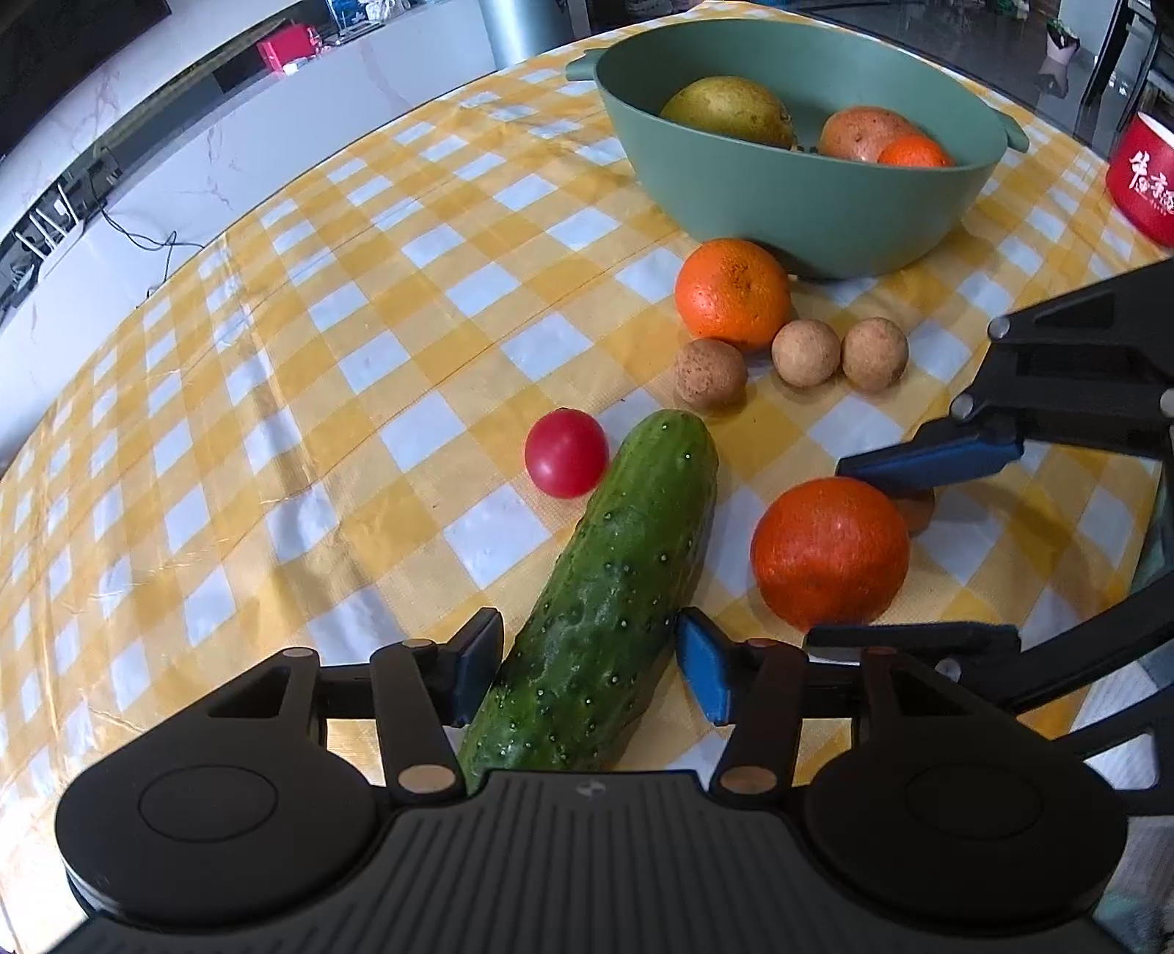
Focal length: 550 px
What is the Euclidean distance between the green bowl at (808,199) and the pear at (727,111)? Tell me briefly. -> Roughly 93 mm in a straight line.
What is the Euclidean distance between the tomato at (567,453) and the table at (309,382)? Tell me briefly. -> Roughly 149 mm in a straight line.
Looking at the picture, what's the actual width of the tomato? Tell me briefly. -> Around 28 mm across.
Depth check: which is nearer the camera, the tomato or the table? Tell me briefly. -> The tomato is the nearer one.
From the camera, how far is the pear? Tell me briefly. -> Depth: 209 mm.
